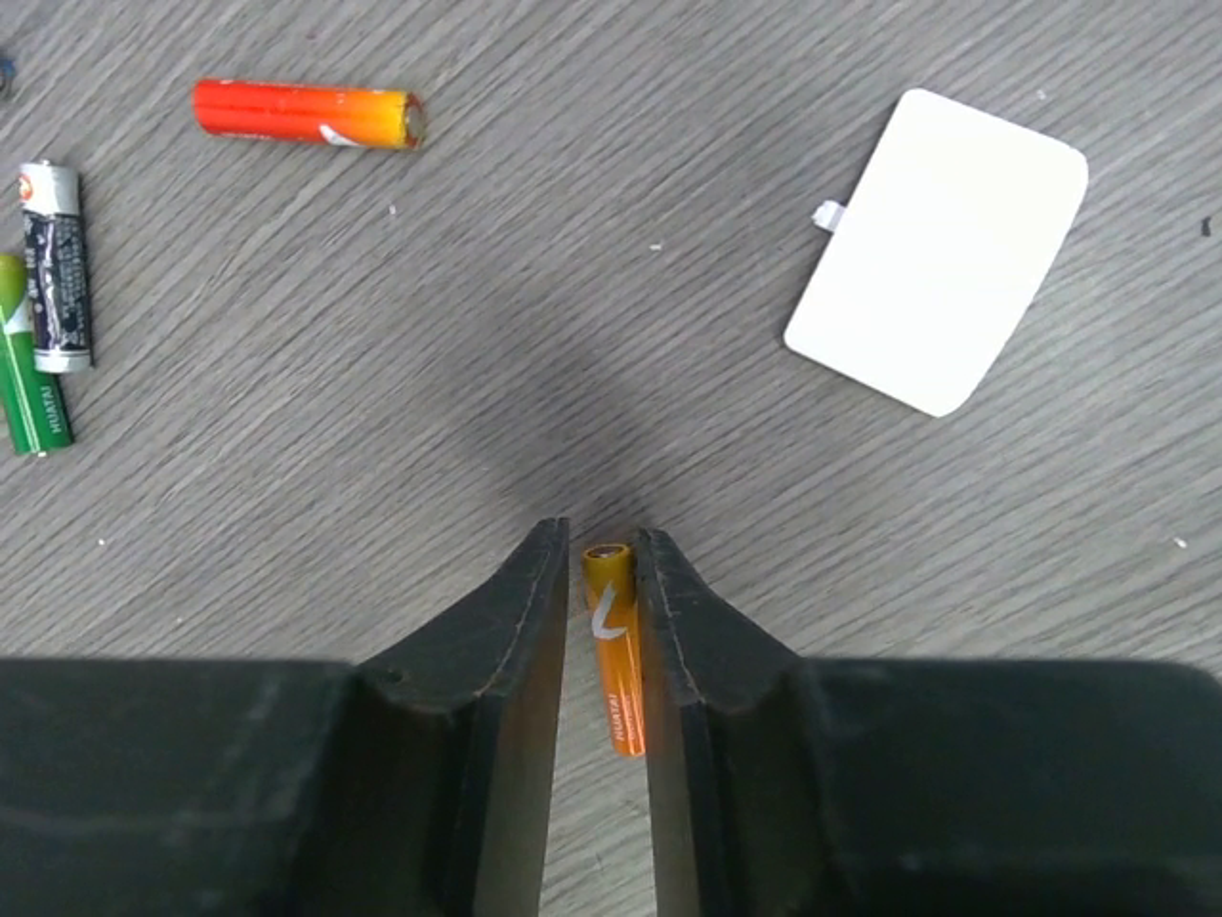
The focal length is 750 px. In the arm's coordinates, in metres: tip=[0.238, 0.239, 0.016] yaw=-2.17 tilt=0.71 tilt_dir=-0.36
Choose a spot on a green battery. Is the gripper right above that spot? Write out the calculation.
Green battery: pixel (31, 400)
Going straight down, the gripper lands at: (599, 547)
Gap right in the picture: about -0.125 m
Gap up in the picture: about 0.027 m
Picture right, in the arm's axes = (cos(yaw), sin(yaw)) = (cos(-2.17), sin(-2.17)) = (-0.564, -0.826)
Picture up, in the arm's axes = (-sin(yaw), cos(yaw)) = (0.826, -0.564)
Move = gap right * picture right + gap up * picture up = -0.125 * (-0.564, -0.826) + 0.027 * (0.826, -0.564) = (0.093, 0.088) m
New position = tip + move = (0.238, 0.239) + (0.093, 0.088) = (0.331, 0.327) m
Distance to move = sqrt(0.093^2 + 0.088^2) = 0.128 m
Lined up (within 0.02 m)? 0.128 >= 0.02, so no
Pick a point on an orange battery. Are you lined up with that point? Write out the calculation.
Orange battery: pixel (231, 109)
Going straight down, the gripper lands at: (599, 547)
Gap right in the picture: about -0.069 m
Gap up in the picture: about 0.084 m
Picture right, in the arm's axes = (cos(yaw), sin(yaw)) = (cos(-2.17), sin(-2.17)) = (-0.564, -0.826)
Picture up, in the arm's axes = (-sin(yaw), cos(yaw)) = (0.826, -0.564)
Move = gap right * picture right + gap up * picture up = -0.069 * (-0.564, -0.826) + 0.084 * (0.826, -0.564) = (0.108, 0.010) m
New position = tip + move = (0.238, 0.239) + (0.108, 0.010) = (0.346, 0.249) m
Distance to move = sqrt(0.108^2 + 0.010^2) = 0.108 m
Lined up (within 0.02 m)? 0.108 >= 0.02, so no
